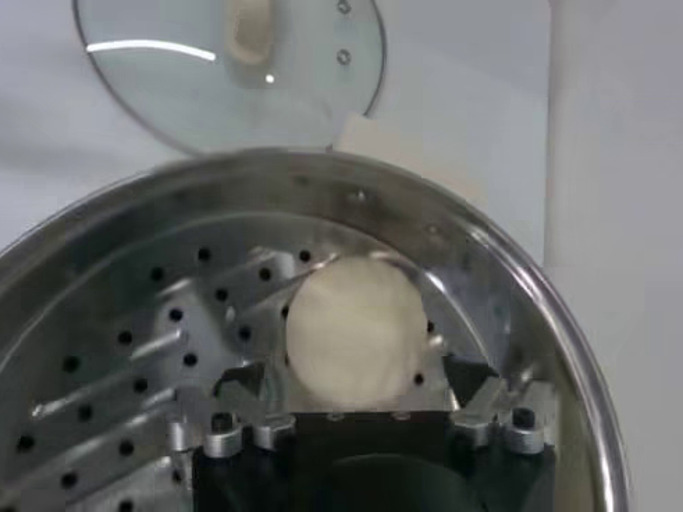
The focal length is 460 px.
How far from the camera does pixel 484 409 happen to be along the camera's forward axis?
160 mm

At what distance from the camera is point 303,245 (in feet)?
0.847

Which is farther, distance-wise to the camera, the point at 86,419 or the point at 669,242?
the point at 669,242

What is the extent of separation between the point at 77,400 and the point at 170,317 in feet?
0.177

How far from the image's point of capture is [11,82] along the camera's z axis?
0.356 meters

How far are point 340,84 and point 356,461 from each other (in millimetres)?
397

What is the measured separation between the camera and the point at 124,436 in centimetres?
20.8

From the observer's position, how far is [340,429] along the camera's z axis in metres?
0.153

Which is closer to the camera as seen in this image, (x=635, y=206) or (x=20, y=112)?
(x=20, y=112)

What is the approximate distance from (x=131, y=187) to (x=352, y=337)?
117 mm

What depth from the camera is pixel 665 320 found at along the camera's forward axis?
428 millimetres

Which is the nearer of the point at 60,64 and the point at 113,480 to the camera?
the point at 113,480

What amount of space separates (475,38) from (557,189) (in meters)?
0.196

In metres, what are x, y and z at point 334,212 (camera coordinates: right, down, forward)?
(-0.004, -0.024, 0.251)

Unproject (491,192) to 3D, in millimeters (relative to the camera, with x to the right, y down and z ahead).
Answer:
(160, -67, 491)

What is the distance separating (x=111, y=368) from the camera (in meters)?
0.212

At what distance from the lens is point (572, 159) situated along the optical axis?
514 millimetres

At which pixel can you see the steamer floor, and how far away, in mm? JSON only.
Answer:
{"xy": [123, 402], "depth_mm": 210}
